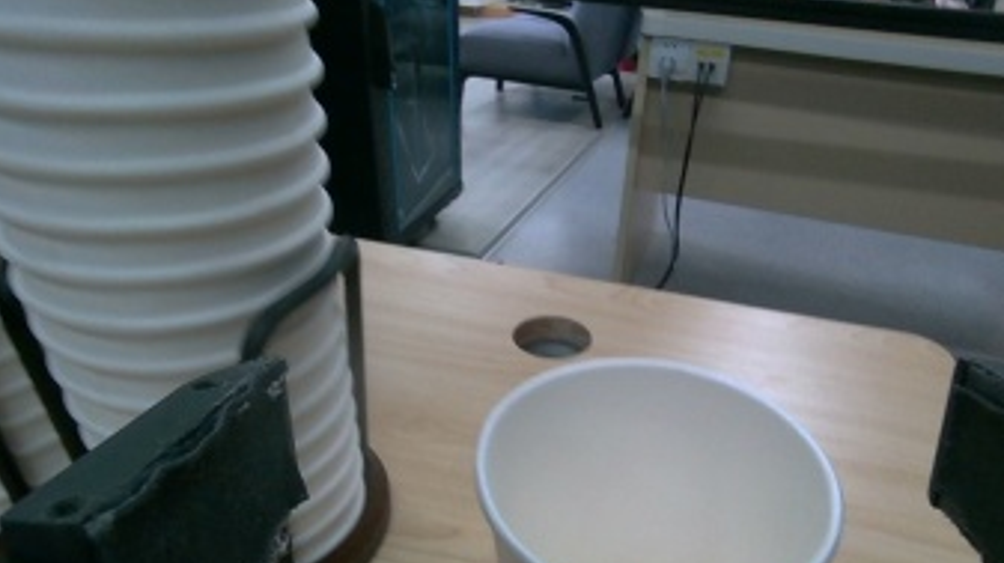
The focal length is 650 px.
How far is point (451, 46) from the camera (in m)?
1.942
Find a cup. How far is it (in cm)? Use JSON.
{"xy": [656, 534], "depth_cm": 21.5}
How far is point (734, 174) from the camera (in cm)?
150.8
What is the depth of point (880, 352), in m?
0.417
